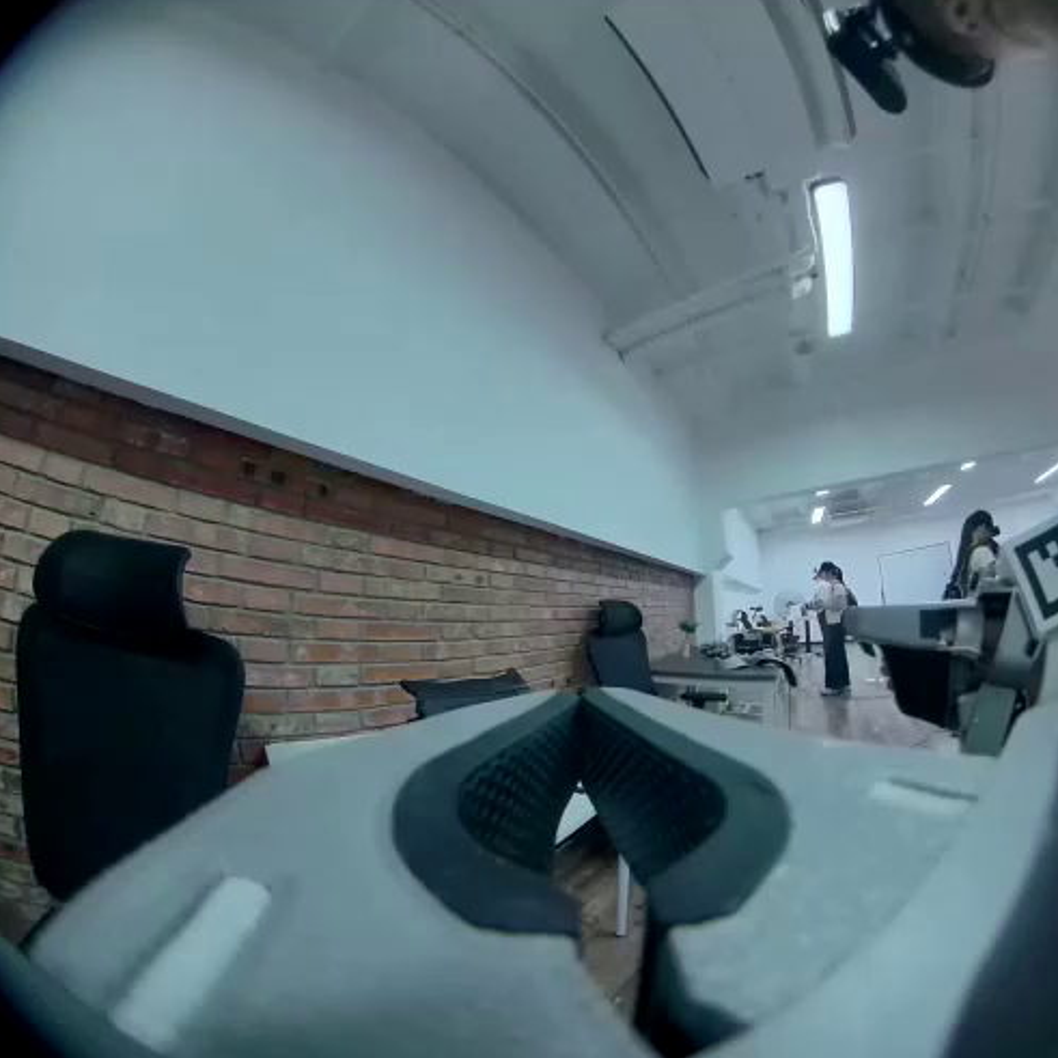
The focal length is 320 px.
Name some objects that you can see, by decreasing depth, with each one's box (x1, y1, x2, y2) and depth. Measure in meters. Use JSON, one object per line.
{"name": "black office chair", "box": [588, 599, 728, 709], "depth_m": 1.513}
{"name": "gray desk", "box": [651, 653, 791, 728], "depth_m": 1.385}
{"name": "black office chair", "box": [399, 668, 530, 720], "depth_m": 0.551}

